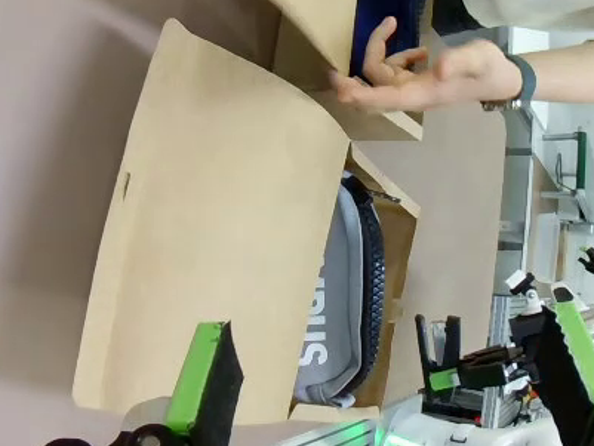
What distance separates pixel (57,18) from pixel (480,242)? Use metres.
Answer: Somewhere around 0.940 metres.
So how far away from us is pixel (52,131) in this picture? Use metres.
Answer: Approximately 0.322 metres.
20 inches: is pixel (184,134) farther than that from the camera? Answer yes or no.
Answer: No
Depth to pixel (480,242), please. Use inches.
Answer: Somewhere near 41.9 inches.
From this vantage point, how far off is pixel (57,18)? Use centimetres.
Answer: I'd say 31.2 centimetres.
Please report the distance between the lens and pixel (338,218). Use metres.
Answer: 0.480 metres, roughly.
